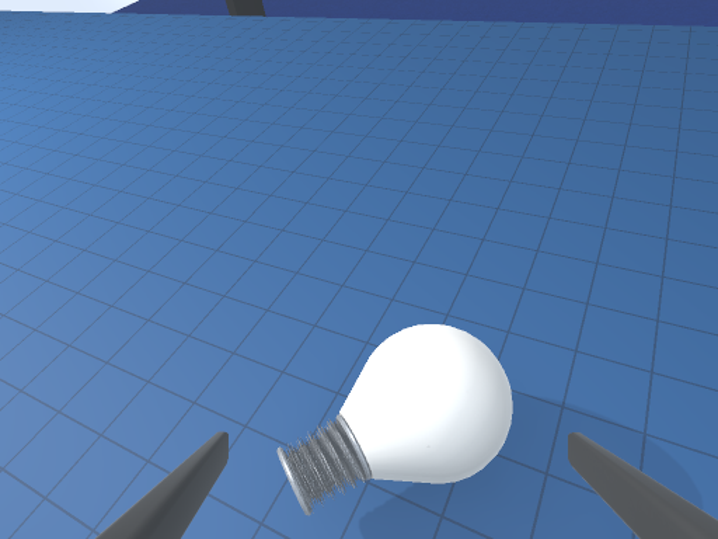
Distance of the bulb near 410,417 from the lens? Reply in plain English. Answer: 6.3 inches or so.
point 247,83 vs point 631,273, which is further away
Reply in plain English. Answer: Point 247,83 is the more distant one.
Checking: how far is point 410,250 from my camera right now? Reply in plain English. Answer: About 11.6 inches from the camera.
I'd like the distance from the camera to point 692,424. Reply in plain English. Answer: I'd say 7.8 inches.
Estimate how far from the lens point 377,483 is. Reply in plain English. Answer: Approximately 7.8 inches.
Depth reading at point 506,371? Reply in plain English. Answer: It's about 8.9 inches away.
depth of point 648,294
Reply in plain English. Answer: 9.7 inches or so.
